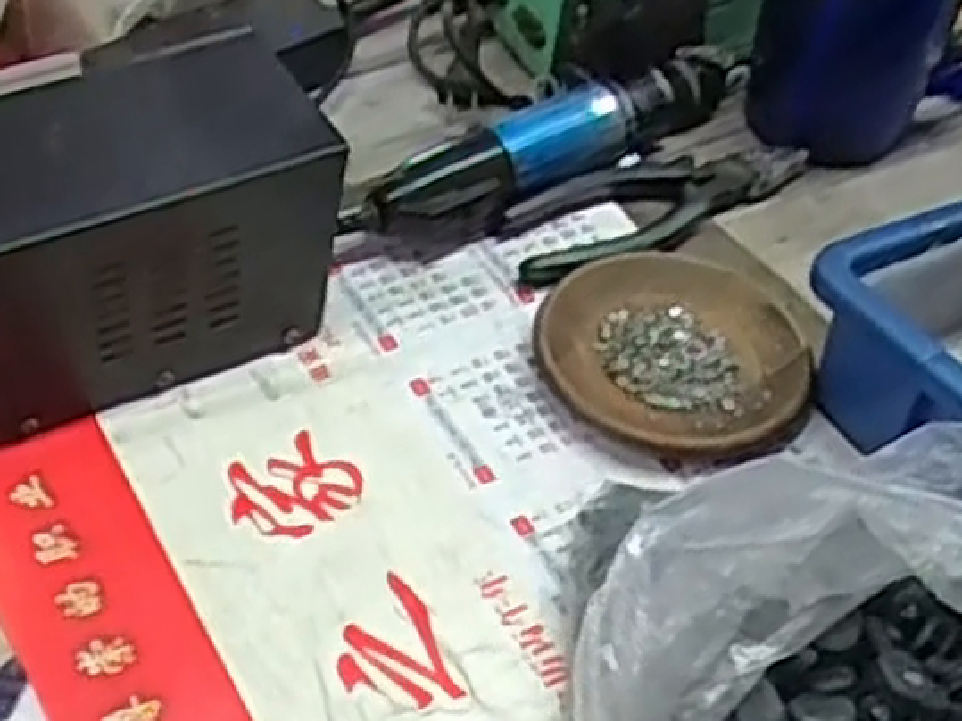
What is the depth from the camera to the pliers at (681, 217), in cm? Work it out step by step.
Opposite edges: (504, 237), (789, 149)
Real size across the line of sight ≈ 14.4 cm
Apparent size = √((789 - 504)² + (237 - 149)²) = 298 px
Focal length ≈ 1370 px
Distance from the camera = focal length × real size / apparent size = 1370 × 14.4 / 298 = 66.2 cm
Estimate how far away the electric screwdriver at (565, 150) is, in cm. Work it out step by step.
Opposite edges: (339, 234), (739, 55)
Real size across the line of sight ≈ 21.4 cm
Apparent size = √((739 - 339)² + (234 - 55)²) = 438 px
Distance from the camera = focal length × real size / apparent size = 1370 × 21.4 / 438 = 66.9 cm
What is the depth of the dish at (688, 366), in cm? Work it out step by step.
Opposite edges: (535, 354), (813, 354)
Real size across the line of sight ≈ 12.0 cm
Apparent size = 813 - 535 = 278 px
Distance from the camera = focal length × real size / apparent size = 1370 × 12.0 / 278 = 59.1 cm
